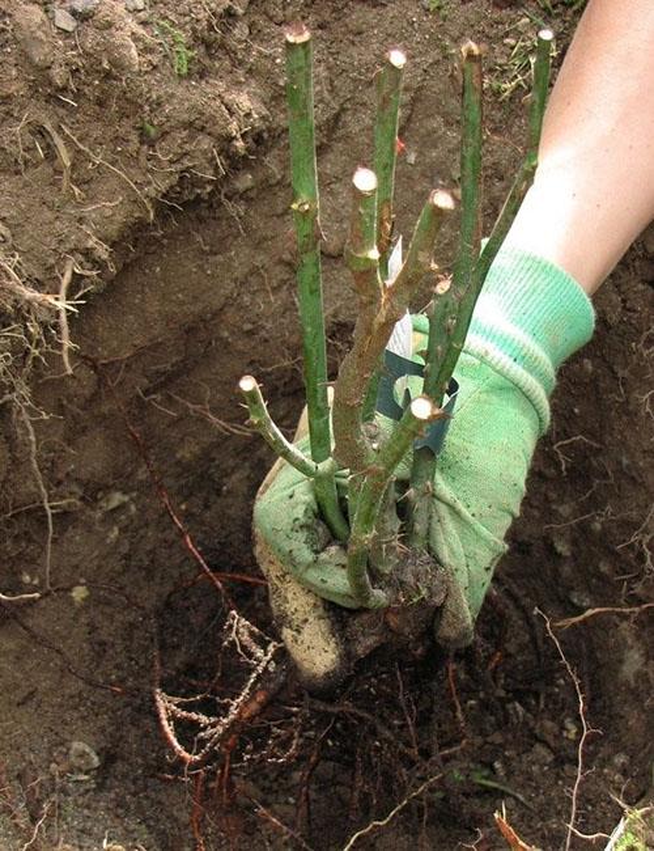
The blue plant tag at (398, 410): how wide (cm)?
About 3.1 centimetres, judging by the image.

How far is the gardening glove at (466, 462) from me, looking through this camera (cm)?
Its depth is about 68.8 centimetres.

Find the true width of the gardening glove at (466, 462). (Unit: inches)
Looks like 3.7 inches.

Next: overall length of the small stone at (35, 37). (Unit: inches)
Around 1.1 inches long.

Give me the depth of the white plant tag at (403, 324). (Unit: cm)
It's roughly 63.6 centimetres from the lens.

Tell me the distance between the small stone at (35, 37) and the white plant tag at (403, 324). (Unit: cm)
Approximately 22.7 centimetres.

